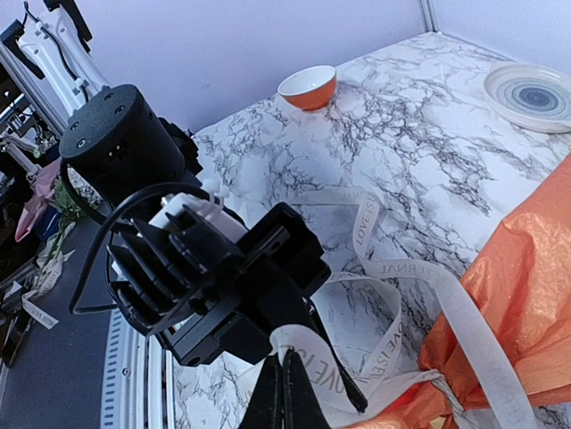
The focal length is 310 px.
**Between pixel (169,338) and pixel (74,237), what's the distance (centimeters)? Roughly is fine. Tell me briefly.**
Best guess: 68 cm.

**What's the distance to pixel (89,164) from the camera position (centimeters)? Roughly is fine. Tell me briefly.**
Depth: 13 cm.

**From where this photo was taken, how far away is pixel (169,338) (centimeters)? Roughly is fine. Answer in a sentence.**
That's 14 cm.

